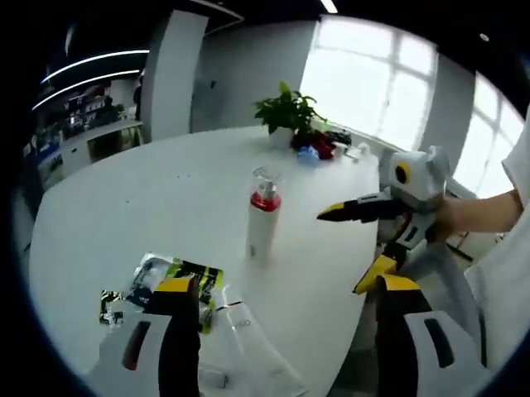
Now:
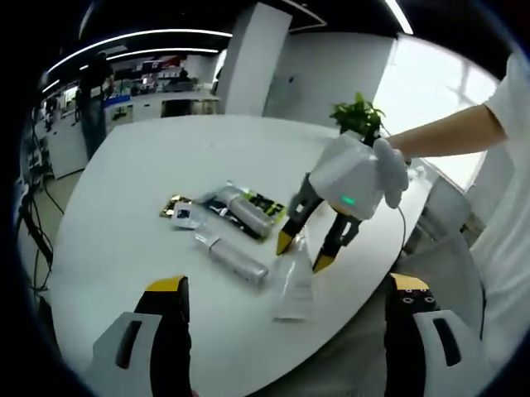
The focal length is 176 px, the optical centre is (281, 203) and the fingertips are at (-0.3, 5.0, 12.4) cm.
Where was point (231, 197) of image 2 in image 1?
[157, 276]
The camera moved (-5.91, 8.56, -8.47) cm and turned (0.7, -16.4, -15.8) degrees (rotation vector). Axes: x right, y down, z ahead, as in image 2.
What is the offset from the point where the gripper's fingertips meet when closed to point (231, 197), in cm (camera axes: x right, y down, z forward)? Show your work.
Same point in image 1: (157, 276)
Lens distortion: too large to triangulate
Depth by eye ≈ 31.0 cm
Right of the camera ≈ -9.2 cm
Down from the camera ≈ -1.2 cm
From the fingertips = (right, down, depth) - fingertips = (-9.2, -1.2, 31.0) - (-0.3, 5.0, 12.4) = (-8.9, -6.2, 18.6) cm
Between the fingers? no
